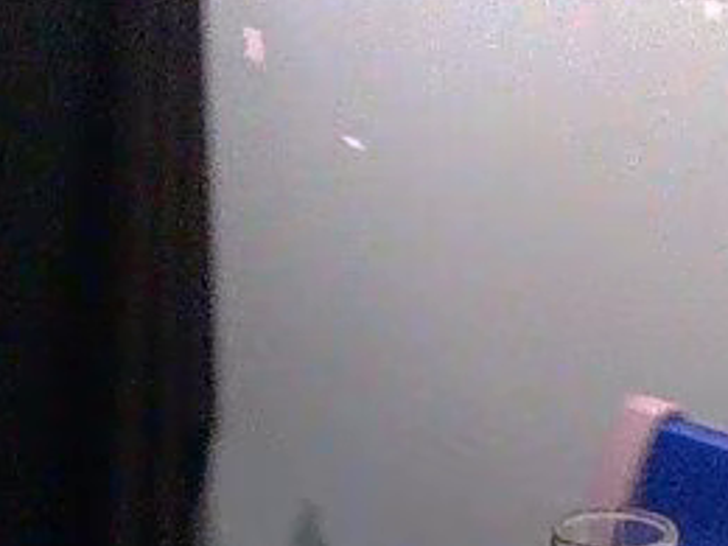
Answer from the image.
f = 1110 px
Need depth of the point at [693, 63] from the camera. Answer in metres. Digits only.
0.542
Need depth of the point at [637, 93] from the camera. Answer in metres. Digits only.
0.576
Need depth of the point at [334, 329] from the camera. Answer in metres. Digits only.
0.864
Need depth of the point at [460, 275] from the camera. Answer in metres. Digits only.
0.718
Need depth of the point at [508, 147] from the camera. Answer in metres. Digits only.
0.675
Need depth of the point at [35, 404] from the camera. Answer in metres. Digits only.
1.019
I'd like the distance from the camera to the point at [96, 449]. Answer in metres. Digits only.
1.046
